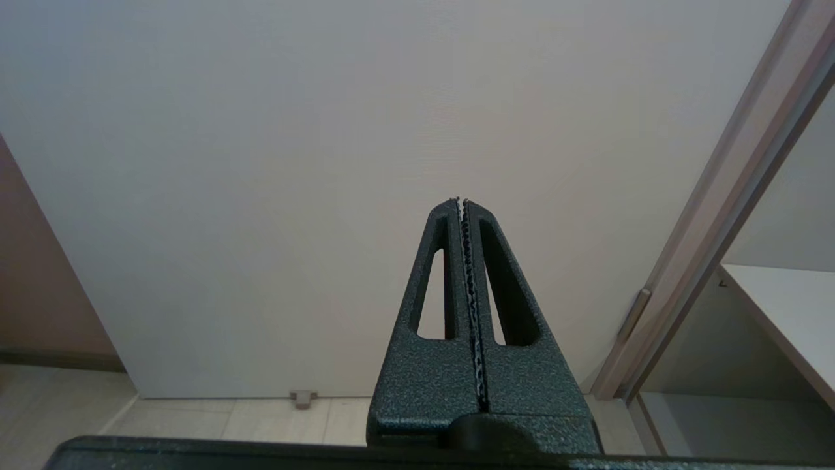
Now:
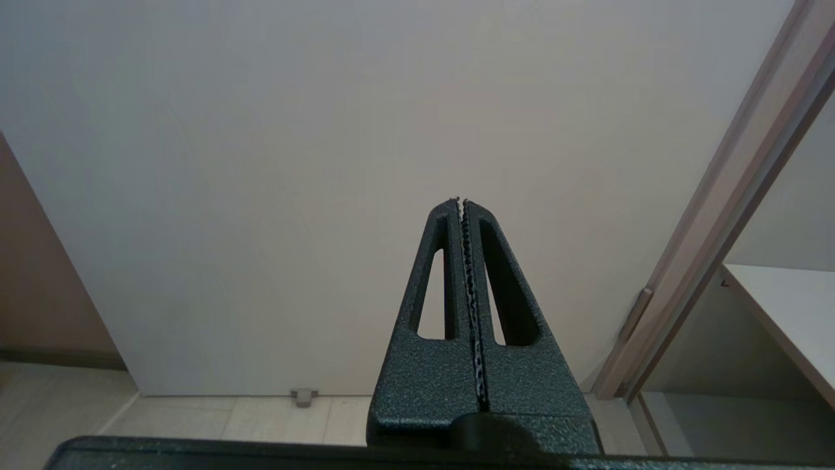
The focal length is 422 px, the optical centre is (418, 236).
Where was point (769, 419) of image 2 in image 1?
[768, 419]
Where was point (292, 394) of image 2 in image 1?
[291, 396]
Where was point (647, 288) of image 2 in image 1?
[645, 289]
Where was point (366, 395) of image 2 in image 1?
[366, 397]
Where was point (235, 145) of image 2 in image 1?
[234, 147]
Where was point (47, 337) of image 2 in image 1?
[46, 339]
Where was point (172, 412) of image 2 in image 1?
[172, 414]
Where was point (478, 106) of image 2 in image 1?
[476, 107]
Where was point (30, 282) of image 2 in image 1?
[30, 284]
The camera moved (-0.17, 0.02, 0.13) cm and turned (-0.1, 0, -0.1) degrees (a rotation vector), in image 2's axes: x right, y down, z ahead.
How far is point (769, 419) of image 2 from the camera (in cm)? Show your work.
Match in image 1: (768, 419)
Lens distortion: small
With the camera's turn undone = (768, 419) rotated by (0.1, 0, 0.1) degrees = (767, 419)
Parallax in x = 767 - 769 = -2 px, too small to triangulate
Depth ~ 80.0 cm
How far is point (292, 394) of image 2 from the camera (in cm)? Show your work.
Match in image 1: (291, 396)
Lens distortion: small
With the camera's turn undone = (291, 396) rotated by (0.1, 0, 0.1) degrees = (291, 395)
Parallax in x = 291 - 292 = -1 px, too small to triangulate
Depth ~ 86.9 cm
